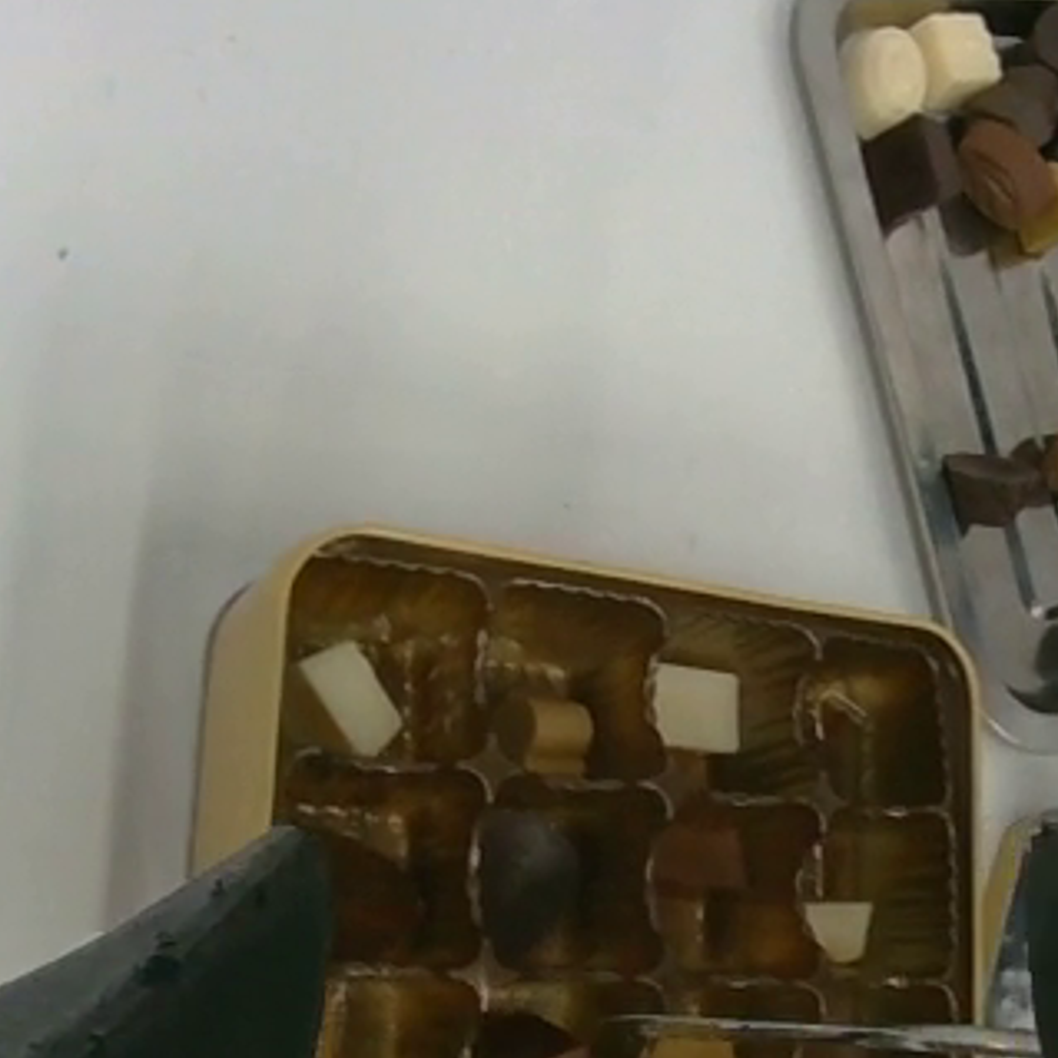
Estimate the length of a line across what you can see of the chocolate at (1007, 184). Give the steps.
True span ~ 3.3 cm
Opposite edges: (993, 125), (1018, 228)
Apparent span = sqrt((1018 - 993)**2 + (228 - 125)**2) = 106 px
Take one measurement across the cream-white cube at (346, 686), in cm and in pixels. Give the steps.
True span ~ 2.5 cm
Opposite edges: (326, 646), (378, 750)
Apparent span = sqrt((378 - 326)**2 + (750 - 646)**2) = 116 px
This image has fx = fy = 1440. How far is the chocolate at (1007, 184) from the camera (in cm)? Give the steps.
Depth = focal length * true span / apparent span = 1440 * 3.3 / 106 = 44.8 cm
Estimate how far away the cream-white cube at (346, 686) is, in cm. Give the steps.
Depth = focal length * true span / apparent span = 1440 * 2.5 / 116 = 31.0 cm
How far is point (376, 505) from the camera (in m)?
0.35
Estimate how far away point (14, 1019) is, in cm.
9.3
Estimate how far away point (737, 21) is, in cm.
43.3
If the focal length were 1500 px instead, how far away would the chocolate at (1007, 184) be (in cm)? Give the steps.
Depth = focal length * true span / apparent span = 1500 * 3.3 / 106 = 46.7 cm
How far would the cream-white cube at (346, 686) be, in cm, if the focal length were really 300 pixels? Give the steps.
Depth = focal length * true span / apparent span = 300 * 2.5 / 116 = 6.5 cm
